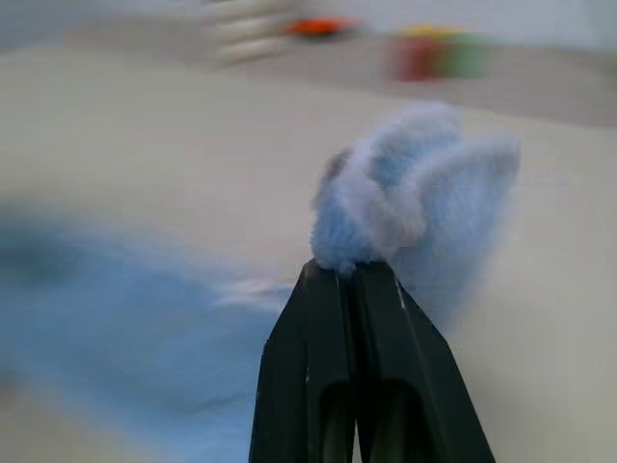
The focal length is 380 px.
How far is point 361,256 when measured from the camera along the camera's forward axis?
7.8 cm

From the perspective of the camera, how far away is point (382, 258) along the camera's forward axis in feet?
0.264

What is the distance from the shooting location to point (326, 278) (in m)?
0.076

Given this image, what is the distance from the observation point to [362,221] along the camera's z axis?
8.1 centimetres

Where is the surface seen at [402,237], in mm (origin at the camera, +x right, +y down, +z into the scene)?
(23, 2, 91)

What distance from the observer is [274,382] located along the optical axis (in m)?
0.061

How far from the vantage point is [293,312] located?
72 mm

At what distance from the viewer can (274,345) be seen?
0.066 m

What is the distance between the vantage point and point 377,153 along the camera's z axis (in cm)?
9.8

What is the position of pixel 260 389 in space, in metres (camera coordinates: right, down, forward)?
(-0.007, 0.025, 0.061)

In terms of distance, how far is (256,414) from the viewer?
58mm

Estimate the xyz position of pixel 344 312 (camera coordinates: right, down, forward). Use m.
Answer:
(0.008, 0.015, 0.073)
